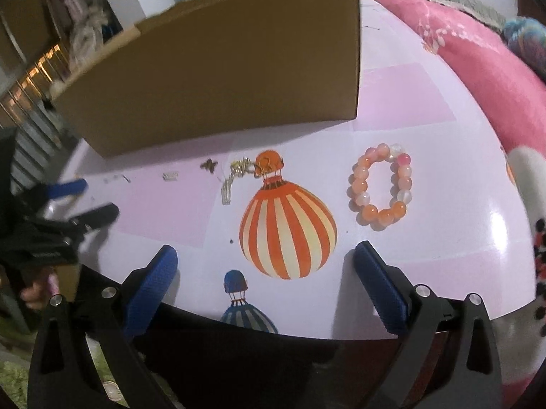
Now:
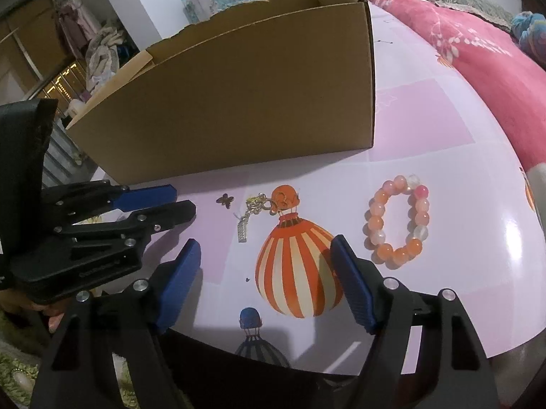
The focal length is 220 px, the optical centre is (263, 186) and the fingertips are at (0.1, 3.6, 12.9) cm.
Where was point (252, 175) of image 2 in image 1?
[236, 141]
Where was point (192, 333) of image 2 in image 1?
[175, 304]
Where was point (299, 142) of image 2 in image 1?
[285, 109]
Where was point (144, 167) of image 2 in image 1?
[126, 138]
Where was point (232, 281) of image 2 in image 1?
[216, 243]
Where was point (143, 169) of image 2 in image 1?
[125, 140]
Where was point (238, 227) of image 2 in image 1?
[222, 189]
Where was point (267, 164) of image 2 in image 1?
[251, 131]
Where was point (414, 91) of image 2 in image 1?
[400, 72]
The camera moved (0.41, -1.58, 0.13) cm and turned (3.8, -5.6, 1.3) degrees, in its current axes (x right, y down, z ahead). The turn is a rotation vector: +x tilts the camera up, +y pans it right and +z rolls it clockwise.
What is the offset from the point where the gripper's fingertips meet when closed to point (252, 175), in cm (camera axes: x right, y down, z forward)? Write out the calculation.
Match in image 1: (236, 141)
Lens distortion: small
With the camera's turn undone = (236, 141) rotated by (-3.8, 5.6, -1.3) degrees = (257, 157)
Parallax in y = 157 − 175 = -18 px
Pixels from centre = 157 − 186 = -29 px
Depth = (focal length × move down − pixels from centre × move ahead) / parallax = (220 × (-1.58) − (-29) × 0.13) / (-18) = (-347.6 − (-3.77)) / (-18) = -343.83 / (-18) = 19.1 cm
Right of the camera = (x − centre x) × depth / focal length = (252 − 263) × 19.1 / 220 = -1.0 cm
Down from the camera = (y − centre y) × depth / focal length = (175 − 186) × 19.1 / 220 = -1.0 cm
From the fingertips = (right, down, depth) − fingertips = (-1.0, -1.0, 19.1) − (0.1, 3.6, 12.9) = (-1.1, -4.6, 6.2) cm
Would closing now pinch that exact spot? no
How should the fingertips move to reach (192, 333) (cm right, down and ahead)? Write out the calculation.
Match in image 1: (175, 304)
Lens distortion: too large to triangulate
Depth by eye ≈ 12.1 cm
Right of the camera ≈ -4.9 cm
Down from the camera ≈ 10.2 cm
From the fingertips = (right, down, depth) − fingertips = (-4.9, 10.2, 12.1) − (0.1, 3.6, 12.9) = (-5.0, 6.6, -0.8) cm
Would closing now pinch that exact spot? no
